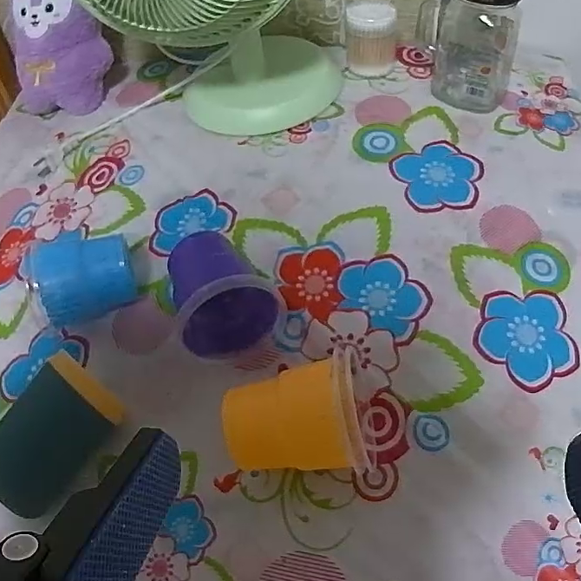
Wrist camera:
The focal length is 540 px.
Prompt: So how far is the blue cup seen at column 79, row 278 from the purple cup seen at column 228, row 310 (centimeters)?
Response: About 11.7 centimetres.

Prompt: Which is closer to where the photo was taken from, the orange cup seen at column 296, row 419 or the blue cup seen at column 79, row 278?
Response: The orange cup.

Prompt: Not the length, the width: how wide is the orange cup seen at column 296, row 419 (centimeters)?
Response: About 5.7 centimetres.

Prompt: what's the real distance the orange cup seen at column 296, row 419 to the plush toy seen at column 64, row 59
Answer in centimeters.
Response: About 48.8 centimetres.

